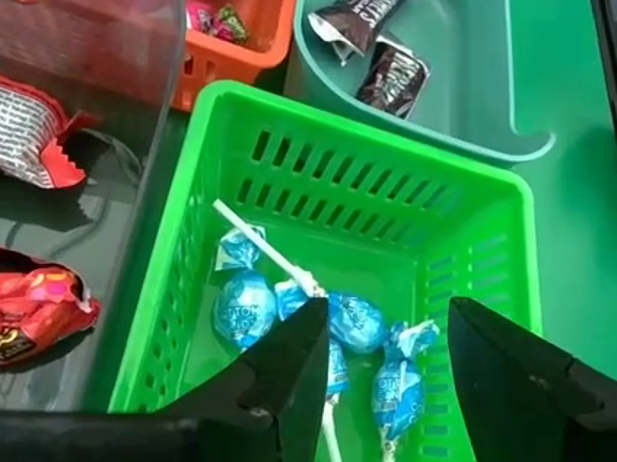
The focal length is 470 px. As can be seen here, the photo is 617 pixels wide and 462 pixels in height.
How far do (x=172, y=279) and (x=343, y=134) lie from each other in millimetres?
66

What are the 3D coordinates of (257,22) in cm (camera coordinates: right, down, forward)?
(-2.2, -8.9, 20.3)

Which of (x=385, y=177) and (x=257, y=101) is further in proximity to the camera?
(x=385, y=177)

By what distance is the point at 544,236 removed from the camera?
0.235 m

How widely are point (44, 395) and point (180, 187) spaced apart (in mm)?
80

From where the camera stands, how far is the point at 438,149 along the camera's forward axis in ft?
0.498

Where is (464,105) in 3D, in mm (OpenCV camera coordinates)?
(78, -62, 232)

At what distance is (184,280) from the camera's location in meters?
0.141

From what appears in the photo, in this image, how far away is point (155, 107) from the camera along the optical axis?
0.151 m

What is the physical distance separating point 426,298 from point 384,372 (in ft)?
0.127

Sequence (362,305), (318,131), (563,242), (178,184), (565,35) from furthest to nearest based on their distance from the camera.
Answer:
(565,35) > (563,242) > (362,305) > (318,131) > (178,184)

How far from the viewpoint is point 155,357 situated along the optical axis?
0.380 feet

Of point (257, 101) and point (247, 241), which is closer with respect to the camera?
point (257, 101)

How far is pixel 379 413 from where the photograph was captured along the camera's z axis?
0.520ft

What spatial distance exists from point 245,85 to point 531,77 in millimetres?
214

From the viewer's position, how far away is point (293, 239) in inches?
7.36

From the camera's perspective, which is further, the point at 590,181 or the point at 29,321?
the point at 590,181

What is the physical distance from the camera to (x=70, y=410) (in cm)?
14.4

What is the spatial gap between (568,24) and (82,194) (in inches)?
12.55

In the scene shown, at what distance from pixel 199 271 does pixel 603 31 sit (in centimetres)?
32.9

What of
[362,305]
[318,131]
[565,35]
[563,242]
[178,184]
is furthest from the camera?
[565,35]

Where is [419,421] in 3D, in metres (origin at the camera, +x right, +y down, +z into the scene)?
(0.040, 0.069, 0.167)

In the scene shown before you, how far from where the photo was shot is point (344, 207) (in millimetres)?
176
